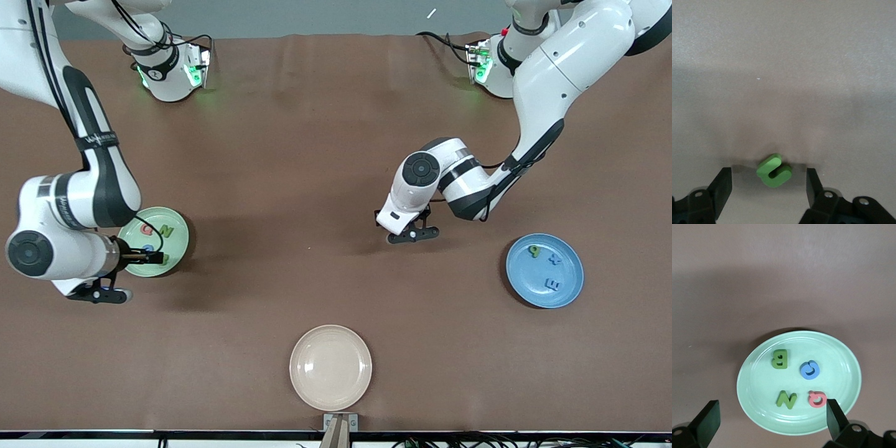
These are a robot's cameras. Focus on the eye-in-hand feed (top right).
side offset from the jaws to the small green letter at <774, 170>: right: 0.2 inches
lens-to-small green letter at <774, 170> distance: 6.2 inches
